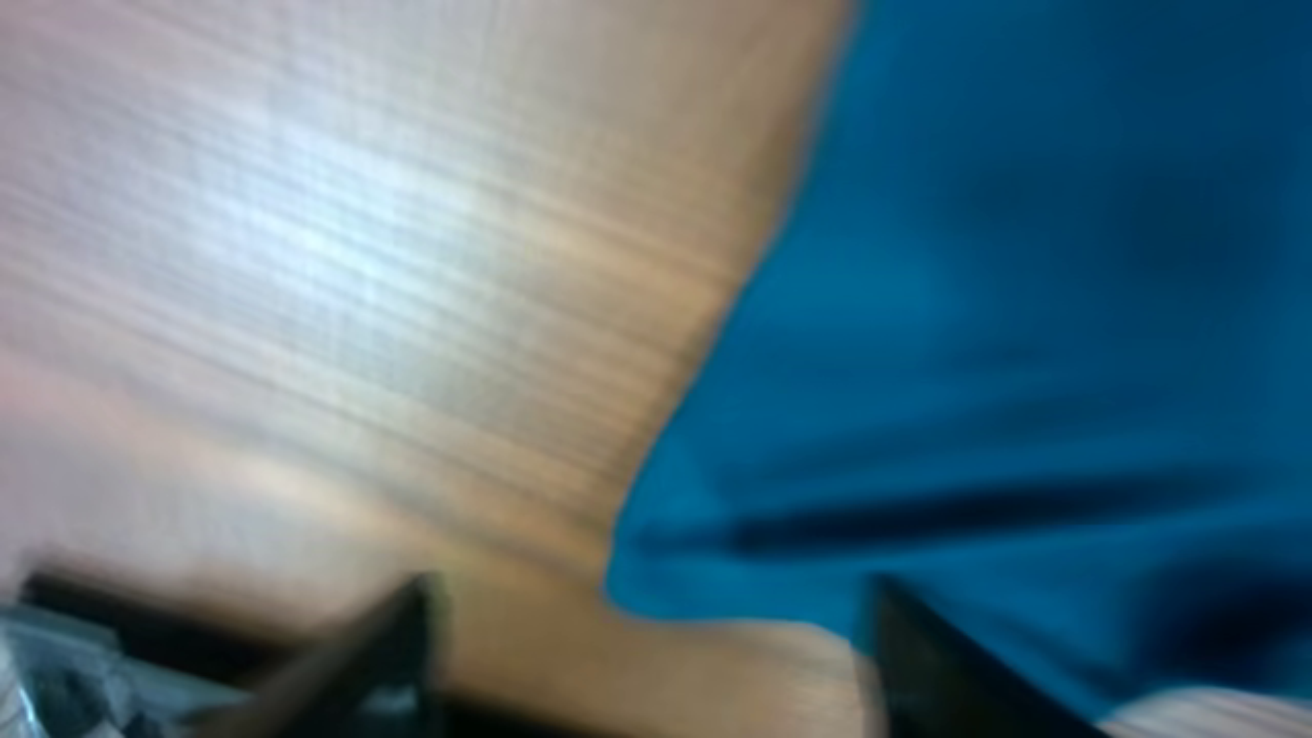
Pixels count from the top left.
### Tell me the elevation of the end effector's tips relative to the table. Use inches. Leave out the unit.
3.0

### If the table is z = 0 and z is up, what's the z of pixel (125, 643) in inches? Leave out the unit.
0.6

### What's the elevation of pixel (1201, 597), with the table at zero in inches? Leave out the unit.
0.0

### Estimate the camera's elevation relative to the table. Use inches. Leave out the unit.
5.2

